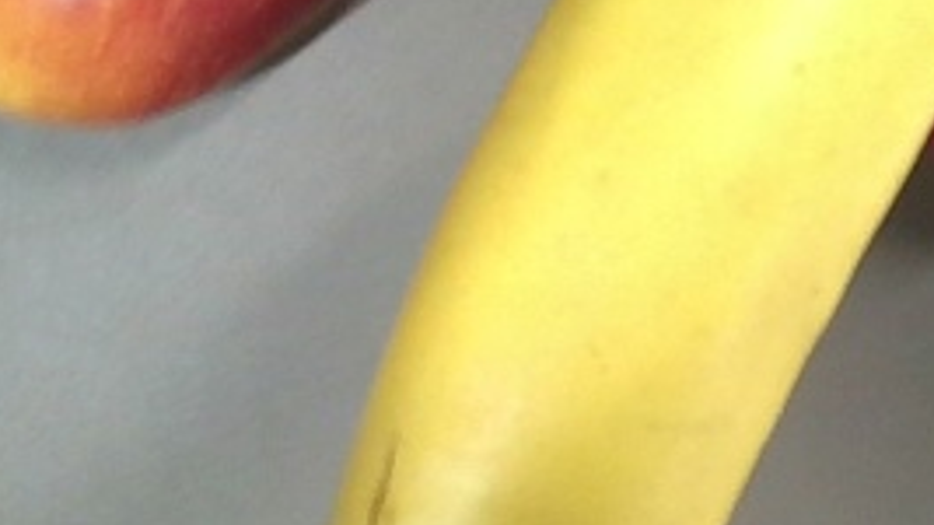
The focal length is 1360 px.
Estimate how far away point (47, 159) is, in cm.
32.0
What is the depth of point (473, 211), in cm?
12.9
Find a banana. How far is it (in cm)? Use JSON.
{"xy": [718, 110], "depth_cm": 11.9}
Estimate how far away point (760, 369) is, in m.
0.126
